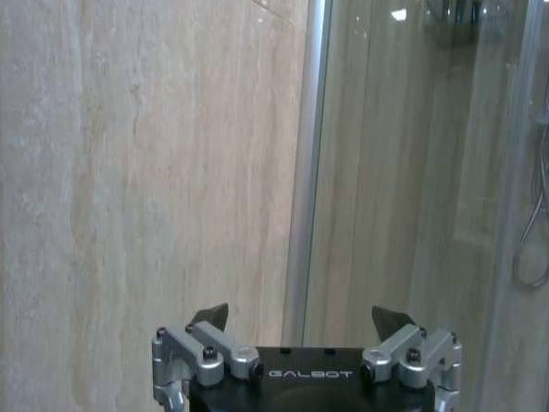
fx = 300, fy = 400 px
[INFO] the point at (408, 188) camera range: 55.2 cm
[INFO] lens-to-point at (458, 205) distance: 49.7 cm
[INFO] Euclidean the point at (479, 356)–the point at (228, 191): 46.8 cm
